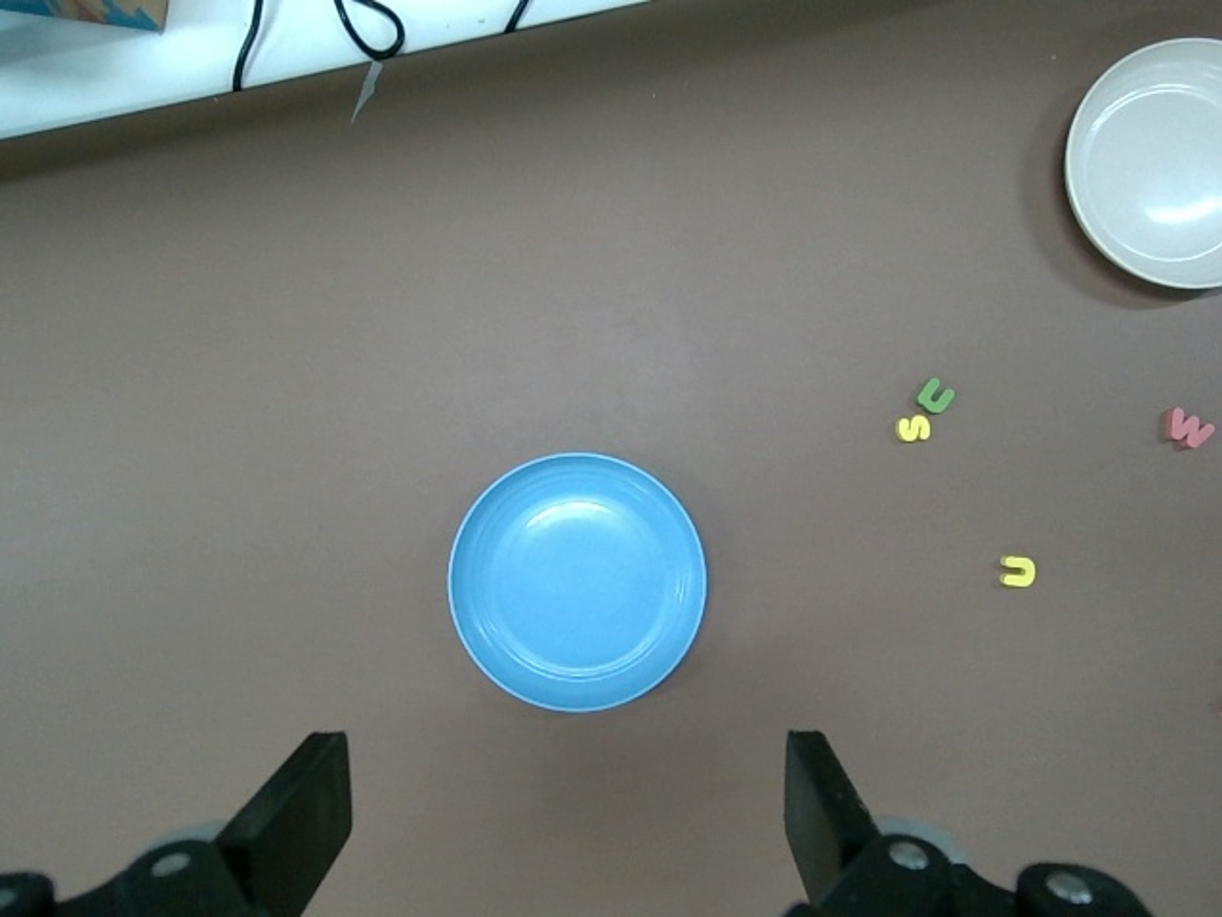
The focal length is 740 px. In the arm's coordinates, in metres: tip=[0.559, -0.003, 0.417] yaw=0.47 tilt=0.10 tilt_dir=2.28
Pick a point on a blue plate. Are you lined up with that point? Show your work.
Blue plate: at (579, 581)
Spot straight below the gripper: (617, 549)
Offset right in the picture ~ -0.031 m
Offset up in the picture ~ -0.025 m
Picture right, in the arm's axes = (cos(yaw), sin(yaw)) = (cos(0.47), sin(0.47)) = (0.892, 0.453)
Picture up, in the arm's axes = (-sin(yaw), cos(yaw)) = (-0.453, 0.892)
Move = offset right * picture right + offset up * picture up = -0.031 * (0.892, 0.453) + (-0.025) * (-0.453, 0.892) = (-0.016, -0.036) m
New position = tip + move = (0.559, -0.003) + (-0.016, -0.036) = (0.543, -0.039) m
Distance to move = sqrt((-0.016)**2 + (-0.036)**2) = 0.039 m
Lined up (within 0.02 m)? 0.039 >= 0.02, so no
